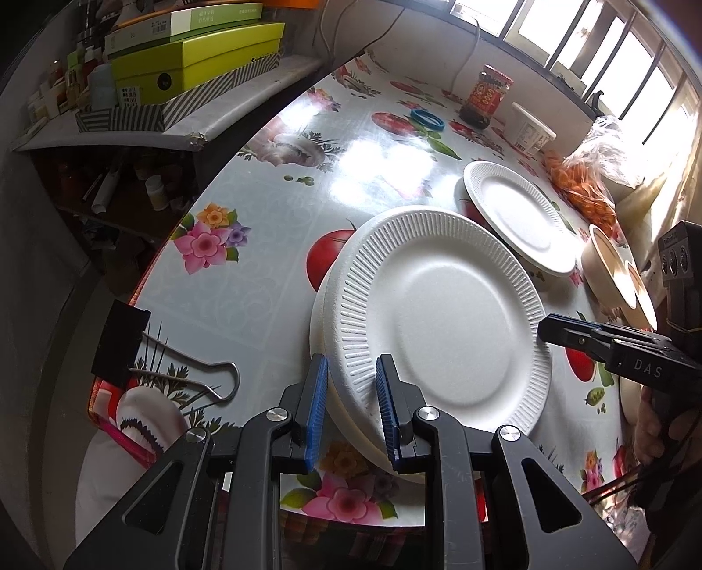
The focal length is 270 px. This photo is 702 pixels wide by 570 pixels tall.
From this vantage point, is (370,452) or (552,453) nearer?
(370,452)

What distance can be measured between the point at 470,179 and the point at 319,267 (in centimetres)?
20.5

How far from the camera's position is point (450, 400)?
136 mm

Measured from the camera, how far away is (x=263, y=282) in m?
0.158

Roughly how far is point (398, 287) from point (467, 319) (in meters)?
0.052

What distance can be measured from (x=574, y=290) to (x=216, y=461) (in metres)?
0.365

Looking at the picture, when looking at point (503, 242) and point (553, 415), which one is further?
point (503, 242)

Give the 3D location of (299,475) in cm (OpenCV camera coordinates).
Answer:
(-2.5, 9.1, 11.1)

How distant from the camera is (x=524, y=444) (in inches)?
2.25

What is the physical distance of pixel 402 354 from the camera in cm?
14.2

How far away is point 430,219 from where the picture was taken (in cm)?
17.6

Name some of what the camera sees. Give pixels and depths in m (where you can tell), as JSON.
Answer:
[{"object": "flowered tablecloth", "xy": [272, 245], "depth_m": 0.172}, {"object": "white foam plate", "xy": [447, 316], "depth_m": 0.159}, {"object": "blue ring", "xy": [428, 119]}, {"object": "binder clip", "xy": [120, 346], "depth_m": 0.114}, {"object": "cluttered shelf", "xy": [197, 57]}, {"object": "white tub", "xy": [531, 130], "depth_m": 0.377}]

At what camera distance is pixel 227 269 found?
6.13 inches

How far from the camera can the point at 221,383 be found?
4.89 inches

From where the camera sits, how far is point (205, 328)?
0.444 ft

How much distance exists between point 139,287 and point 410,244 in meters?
0.179

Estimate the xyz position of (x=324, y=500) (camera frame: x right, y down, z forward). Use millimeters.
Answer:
(-13, 103, 106)

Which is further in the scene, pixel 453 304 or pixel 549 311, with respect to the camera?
pixel 549 311
